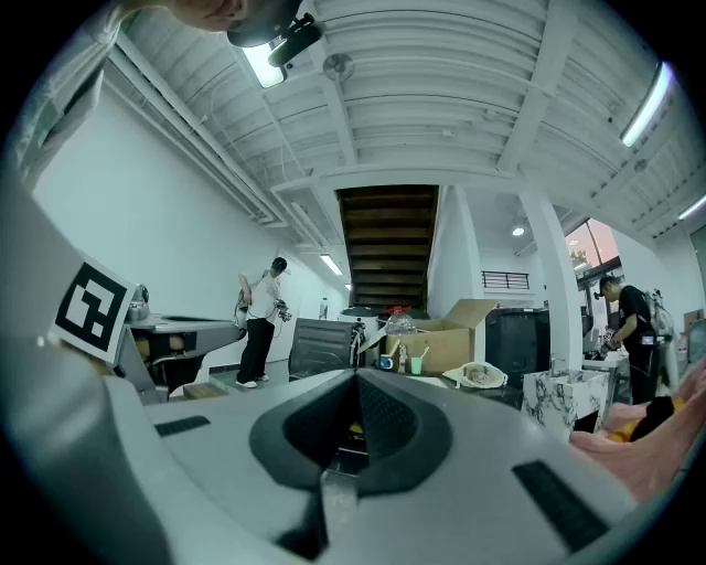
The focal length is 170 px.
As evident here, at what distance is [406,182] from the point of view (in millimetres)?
1609

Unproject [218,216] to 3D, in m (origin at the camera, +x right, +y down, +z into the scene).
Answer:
(-1.734, -0.886, 1.664)

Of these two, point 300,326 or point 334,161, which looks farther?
point 334,161

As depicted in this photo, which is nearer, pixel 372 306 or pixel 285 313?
pixel 285 313

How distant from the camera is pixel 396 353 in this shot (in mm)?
1027

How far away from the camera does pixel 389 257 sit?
259.2cm

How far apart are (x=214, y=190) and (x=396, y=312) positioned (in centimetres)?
254.3

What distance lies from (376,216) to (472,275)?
1.386 meters

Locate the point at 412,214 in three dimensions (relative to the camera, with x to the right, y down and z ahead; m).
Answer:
(0.726, -0.942, 2.014)

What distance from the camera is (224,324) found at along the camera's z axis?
0.151 m

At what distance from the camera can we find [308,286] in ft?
12.712

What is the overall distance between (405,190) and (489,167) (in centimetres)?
101.3

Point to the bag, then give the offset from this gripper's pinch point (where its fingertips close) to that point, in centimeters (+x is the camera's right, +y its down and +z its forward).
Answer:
[481, 376], offset (59.4, 36.9, 51.1)

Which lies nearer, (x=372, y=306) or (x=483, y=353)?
(x=483, y=353)

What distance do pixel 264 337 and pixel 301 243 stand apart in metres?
2.106

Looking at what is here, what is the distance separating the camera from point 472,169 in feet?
4.205

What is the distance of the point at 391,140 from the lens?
136.1 cm

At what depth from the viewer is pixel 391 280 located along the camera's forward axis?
2.778 metres
